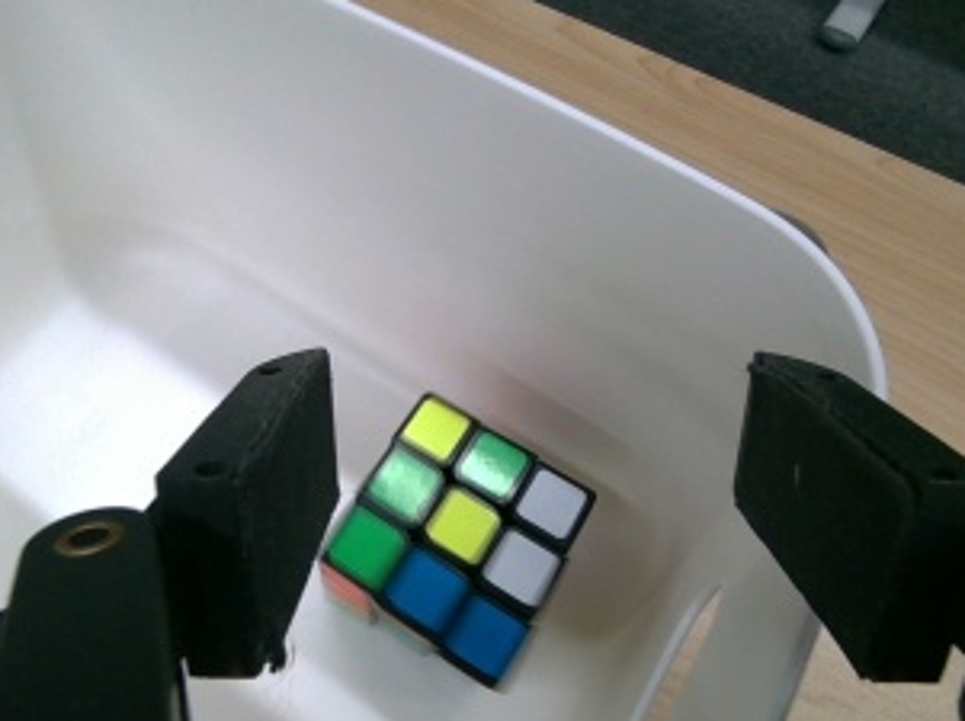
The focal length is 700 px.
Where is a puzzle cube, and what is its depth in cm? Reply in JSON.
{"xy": [450, 543], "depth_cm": 17.9}
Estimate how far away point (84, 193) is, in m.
0.253
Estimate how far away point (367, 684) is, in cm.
21.8
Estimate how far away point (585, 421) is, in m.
0.216
